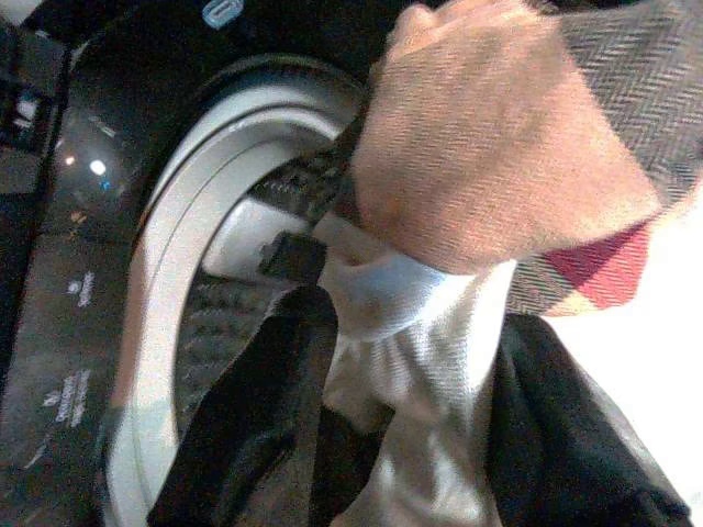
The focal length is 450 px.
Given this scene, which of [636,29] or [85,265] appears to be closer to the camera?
[636,29]

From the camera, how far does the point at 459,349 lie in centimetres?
7.7

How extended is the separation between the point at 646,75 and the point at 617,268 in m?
0.04

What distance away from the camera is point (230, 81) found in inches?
13.35

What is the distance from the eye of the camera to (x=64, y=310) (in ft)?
0.95

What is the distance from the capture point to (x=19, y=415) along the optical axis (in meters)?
0.27

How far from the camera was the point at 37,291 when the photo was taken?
0.909 feet

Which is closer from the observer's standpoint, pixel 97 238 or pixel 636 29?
pixel 636 29

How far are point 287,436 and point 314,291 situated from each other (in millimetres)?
30

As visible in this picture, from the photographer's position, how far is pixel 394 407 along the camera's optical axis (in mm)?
90

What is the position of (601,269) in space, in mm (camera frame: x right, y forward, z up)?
(44, 80, -1)

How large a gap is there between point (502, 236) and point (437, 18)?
45 millimetres

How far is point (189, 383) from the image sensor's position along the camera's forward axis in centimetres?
44.9

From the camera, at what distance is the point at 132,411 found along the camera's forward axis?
0.37m

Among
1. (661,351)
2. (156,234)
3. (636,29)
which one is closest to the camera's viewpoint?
(636,29)

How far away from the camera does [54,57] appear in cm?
27.2

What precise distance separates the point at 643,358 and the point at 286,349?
0.256 feet

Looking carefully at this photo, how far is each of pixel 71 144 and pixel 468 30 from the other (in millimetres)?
296

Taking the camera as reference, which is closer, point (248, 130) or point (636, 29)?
point (636, 29)

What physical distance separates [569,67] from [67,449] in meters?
0.36

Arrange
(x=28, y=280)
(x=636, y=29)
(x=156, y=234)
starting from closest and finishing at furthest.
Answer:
(x=636, y=29) → (x=28, y=280) → (x=156, y=234)

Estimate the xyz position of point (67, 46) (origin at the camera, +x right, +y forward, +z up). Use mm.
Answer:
(-179, 277, 135)

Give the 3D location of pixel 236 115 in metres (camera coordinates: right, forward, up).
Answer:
(-0.097, 0.366, 0.121)
